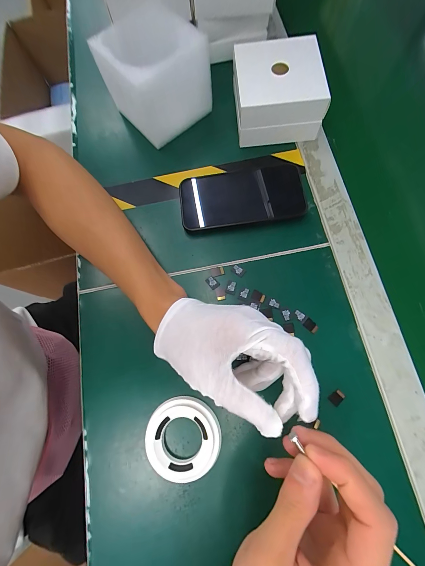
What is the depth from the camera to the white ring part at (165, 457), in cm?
24.7
